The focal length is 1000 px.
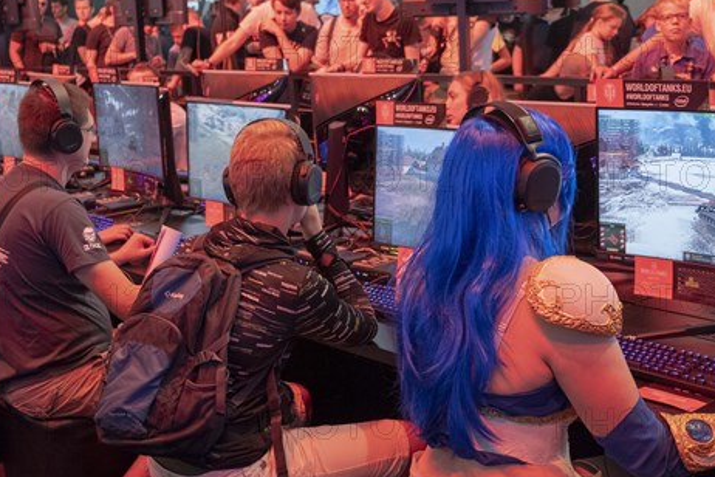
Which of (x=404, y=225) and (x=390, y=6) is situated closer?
(x=404, y=225)

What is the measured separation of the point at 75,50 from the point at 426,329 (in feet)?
25.2

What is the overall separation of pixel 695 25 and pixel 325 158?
2.33m

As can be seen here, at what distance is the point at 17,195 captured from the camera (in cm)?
246

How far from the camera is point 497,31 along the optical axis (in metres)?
7.44

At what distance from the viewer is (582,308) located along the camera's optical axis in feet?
4.58

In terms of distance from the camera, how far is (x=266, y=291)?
1.87 metres

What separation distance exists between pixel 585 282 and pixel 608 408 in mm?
187

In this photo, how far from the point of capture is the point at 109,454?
2490 mm

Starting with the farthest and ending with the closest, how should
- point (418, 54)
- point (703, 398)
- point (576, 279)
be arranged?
1. point (418, 54)
2. point (703, 398)
3. point (576, 279)

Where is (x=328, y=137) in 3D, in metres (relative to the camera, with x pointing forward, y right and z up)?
(3.28, -0.09, 0.33)

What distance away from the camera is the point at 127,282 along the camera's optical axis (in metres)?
2.37

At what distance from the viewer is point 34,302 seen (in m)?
2.46

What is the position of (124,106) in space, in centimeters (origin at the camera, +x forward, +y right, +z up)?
(386, -89, 51)

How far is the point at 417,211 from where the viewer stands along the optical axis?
2671 millimetres

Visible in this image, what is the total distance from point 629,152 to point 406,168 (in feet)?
2.20

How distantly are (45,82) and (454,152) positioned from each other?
1610mm

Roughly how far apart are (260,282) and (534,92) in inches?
155

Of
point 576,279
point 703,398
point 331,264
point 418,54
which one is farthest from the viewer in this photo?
point 418,54

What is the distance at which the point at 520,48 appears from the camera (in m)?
7.00

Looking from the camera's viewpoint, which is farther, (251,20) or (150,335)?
(251,20)

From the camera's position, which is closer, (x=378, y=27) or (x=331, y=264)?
(x=331, y=264)

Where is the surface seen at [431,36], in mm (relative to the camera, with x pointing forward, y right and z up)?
(5723, 421, 1157)
